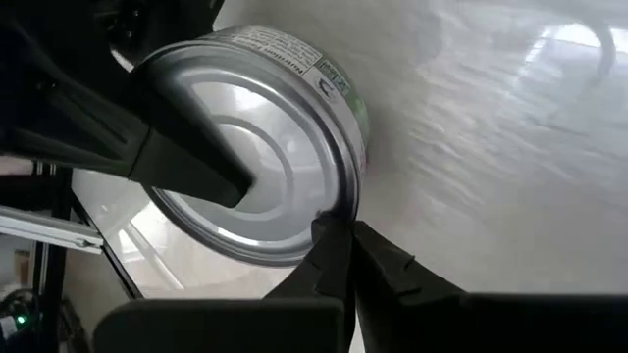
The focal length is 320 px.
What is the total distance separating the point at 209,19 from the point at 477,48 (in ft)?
0.346

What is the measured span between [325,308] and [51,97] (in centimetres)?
9.6

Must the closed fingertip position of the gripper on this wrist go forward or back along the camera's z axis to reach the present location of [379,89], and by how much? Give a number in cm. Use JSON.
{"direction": "forward", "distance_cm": 3.1}

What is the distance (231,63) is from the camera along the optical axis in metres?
0.090

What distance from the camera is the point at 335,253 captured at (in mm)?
77

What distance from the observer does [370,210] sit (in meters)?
0.145

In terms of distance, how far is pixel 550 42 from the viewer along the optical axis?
10.1cm

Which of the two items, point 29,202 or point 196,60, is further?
point 29,202

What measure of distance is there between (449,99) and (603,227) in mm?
64

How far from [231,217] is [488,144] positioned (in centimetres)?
10.0

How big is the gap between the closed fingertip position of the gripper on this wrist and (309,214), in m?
0.015

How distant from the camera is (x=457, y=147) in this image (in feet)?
0.396

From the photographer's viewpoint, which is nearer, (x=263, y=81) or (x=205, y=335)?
(x=205, y=335)

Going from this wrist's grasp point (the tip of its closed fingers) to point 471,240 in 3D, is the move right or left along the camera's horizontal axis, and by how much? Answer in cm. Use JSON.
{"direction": "right", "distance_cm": 4.7}

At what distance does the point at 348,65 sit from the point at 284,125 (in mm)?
69

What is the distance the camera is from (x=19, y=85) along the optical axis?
7.5cm

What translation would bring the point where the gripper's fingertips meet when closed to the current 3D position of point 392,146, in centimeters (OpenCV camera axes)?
(2.1, -3.2, 2.8)

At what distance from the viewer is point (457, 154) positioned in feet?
0.396

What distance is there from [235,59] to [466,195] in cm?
9.5

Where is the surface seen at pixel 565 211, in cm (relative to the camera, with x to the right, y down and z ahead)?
(7.9, 1.1, 10.1)

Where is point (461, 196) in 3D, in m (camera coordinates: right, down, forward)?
(0.054, 0.008, 0.120)

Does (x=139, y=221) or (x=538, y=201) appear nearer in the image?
(x=538, y=201)

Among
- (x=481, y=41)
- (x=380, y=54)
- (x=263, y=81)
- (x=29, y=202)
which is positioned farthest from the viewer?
(x=29, y=202)

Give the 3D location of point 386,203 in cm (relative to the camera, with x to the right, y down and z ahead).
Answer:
(2.9, 1.2, 14.0)

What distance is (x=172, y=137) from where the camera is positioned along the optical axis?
0.099m

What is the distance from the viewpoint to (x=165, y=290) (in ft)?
0.896

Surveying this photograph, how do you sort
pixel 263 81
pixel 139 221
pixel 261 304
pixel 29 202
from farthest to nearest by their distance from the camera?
pixel 29 202, pixel 139 221, pixel 263 81, pixel 261 304
